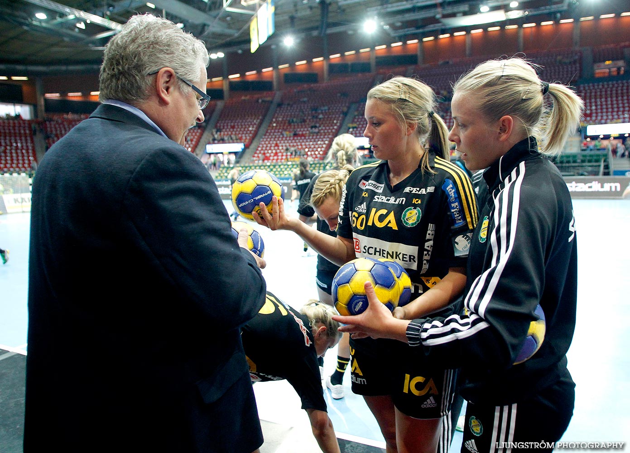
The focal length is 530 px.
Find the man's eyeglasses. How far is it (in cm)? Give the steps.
Pixel: (203, 95)
Opposite edges: (156, 70), (209, 101)
Apparent span = sqrt((209 - 156)^2 + (101 - 70)^2) = 61 px
Actual span: about 14.2 cm
Distance from the camera = focal length * actual span / apparent span = 530 * 14.2 / 61 = 123.4 cm
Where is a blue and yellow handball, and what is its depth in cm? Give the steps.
Pixel: (356, 289)
Opposite edges: (332, 291), (397, 279)
Apparent span = sqrt((397 - 332)^2 + (291 - 279)^2) = 66 px
Actual span: about 17.2 cm
Distance from the camera = focal length * actual span / apparent span = 530 * 17.2 / 66 = 138.1 cm
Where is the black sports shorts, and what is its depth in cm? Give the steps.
Pixel: (402, 377)
Opposite edges: (350, 352), (451, 402)
Apparent span = sqrt((451 - 350)^2 + (402 - 352)^2) = 113 px
Actual span: about 31.6 cm
Distance from the camera = focal length * actual span / apparent span = 530 * 31.6 / 113 = 148.2 cm
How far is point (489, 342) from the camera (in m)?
1.049
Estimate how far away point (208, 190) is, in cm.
103.2
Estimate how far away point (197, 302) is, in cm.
98.7
